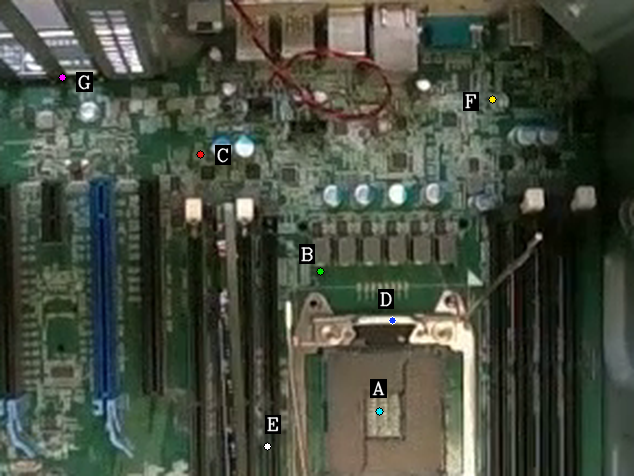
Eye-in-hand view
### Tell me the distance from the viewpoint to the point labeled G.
Roughly 34.9cm.

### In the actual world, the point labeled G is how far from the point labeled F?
Roughly 17.9cm.

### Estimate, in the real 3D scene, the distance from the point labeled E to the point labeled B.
Roughly 7.7cm.

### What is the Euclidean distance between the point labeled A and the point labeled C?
Roughly 13.2cm.

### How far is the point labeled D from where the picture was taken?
Roughly 36.5cm.

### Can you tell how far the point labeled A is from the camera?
Roughly 36.5cm.

